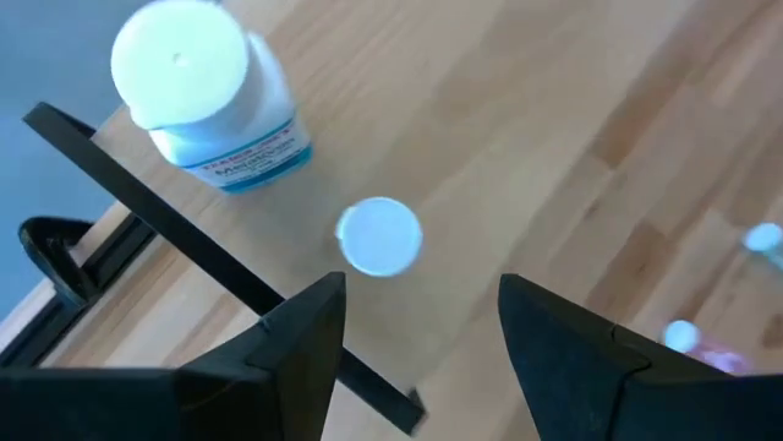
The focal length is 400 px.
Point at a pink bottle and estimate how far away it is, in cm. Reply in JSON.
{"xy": [683, 338], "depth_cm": 32.9}
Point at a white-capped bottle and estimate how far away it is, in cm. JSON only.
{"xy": [197, 69], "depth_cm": 11.2}
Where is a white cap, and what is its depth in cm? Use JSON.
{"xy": [379, 228], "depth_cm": 13.2}
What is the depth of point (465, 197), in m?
0.198
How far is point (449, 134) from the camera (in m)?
0.201
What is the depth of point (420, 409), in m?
0.157
